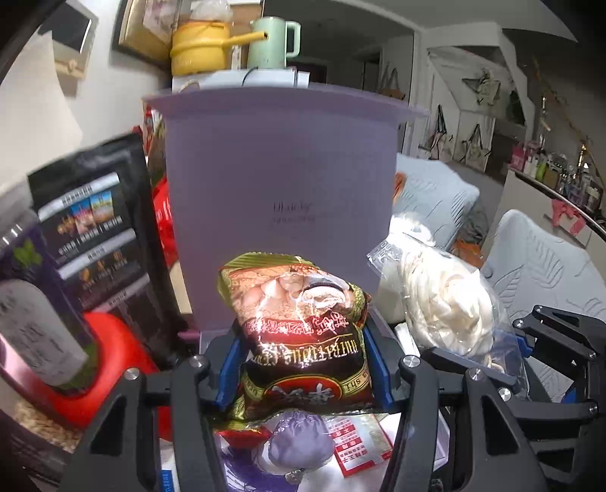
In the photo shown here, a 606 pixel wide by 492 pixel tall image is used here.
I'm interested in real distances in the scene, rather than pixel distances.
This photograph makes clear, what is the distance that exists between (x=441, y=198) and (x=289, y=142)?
0.534 m

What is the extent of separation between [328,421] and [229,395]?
19.9 centimetres

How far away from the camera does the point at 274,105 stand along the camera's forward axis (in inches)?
6.24

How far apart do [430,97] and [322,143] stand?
201.6cm

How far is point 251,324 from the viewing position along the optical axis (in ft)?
0.276

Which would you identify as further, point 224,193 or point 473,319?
point 224,193

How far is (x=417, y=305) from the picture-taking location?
9.6 centimetres

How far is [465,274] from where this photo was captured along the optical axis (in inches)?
3.80

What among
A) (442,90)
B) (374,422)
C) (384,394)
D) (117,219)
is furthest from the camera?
(442,90)

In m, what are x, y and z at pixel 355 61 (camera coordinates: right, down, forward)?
(0.740, -2.674, 2.295)

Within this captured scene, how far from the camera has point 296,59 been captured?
2611mm

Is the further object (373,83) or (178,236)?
(373,83)

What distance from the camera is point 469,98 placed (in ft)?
4.686

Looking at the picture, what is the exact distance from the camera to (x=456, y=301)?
87mm

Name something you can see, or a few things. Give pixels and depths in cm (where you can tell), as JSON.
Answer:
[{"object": "black printed pouch", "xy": [93, 223]}, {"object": "tall upright lilac plastic panel", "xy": [280, 181], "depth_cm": 19.6}, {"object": "yellow enamel pot", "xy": [198, 49]}]

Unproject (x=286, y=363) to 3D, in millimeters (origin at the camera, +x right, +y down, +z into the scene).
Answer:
(-5, 36, 73)

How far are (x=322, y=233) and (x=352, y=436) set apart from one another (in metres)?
0.217

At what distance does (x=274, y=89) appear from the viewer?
0.126 meters
